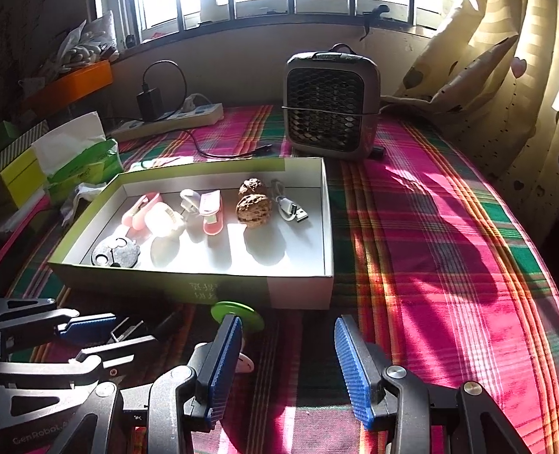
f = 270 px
- How far does the camera sit from the box @ (300, 297)?
- Approx. 157 millimeters.
- Where along the depth axis is the spool @ (251, 318), counting from the camera?
- Approx. 142 millimeters.
- What's the distance from my viewpoint to the spot at pixel (332, 306)?
- Approx. 168 millimeters.
- Find the distance between the box @ (300, 297) and the spool @ (251, 318).
- Approx. 33 millimeters.
- Say the depth of the spot at pixel (280, 347).
- Approx. 149 millimeters.
